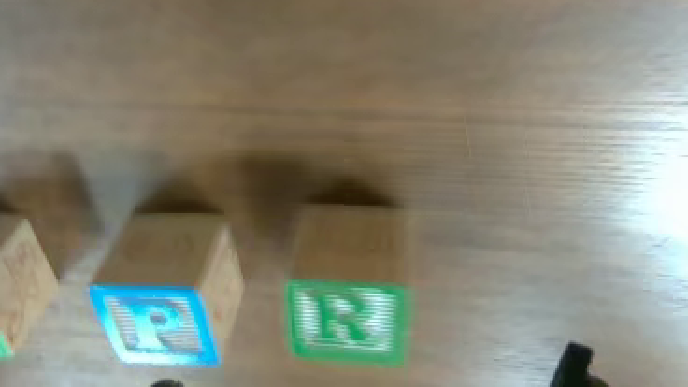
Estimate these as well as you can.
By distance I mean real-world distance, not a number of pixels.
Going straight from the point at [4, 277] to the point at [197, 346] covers 6 cm.
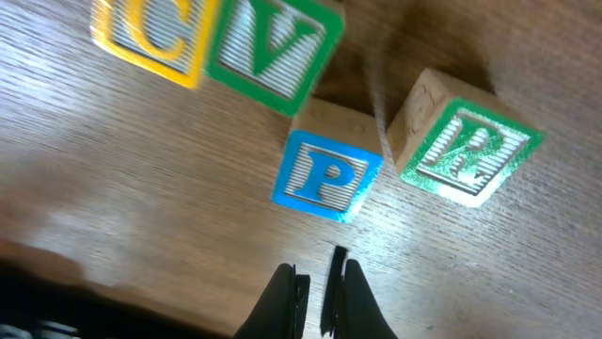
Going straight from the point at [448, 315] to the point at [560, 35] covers 16 cm.
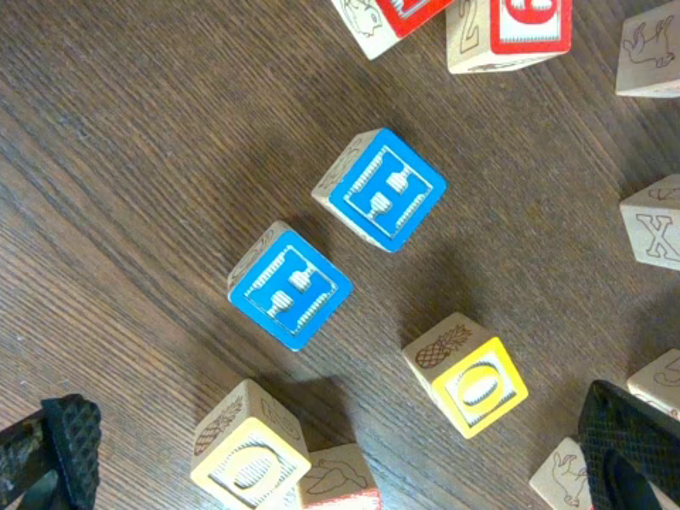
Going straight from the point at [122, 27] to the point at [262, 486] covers 16 cm.
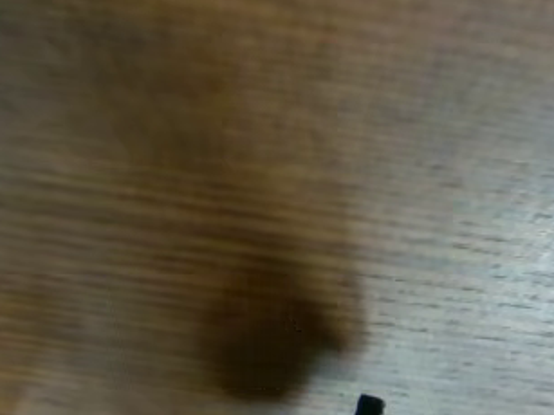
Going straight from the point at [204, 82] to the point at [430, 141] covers 3 cm.
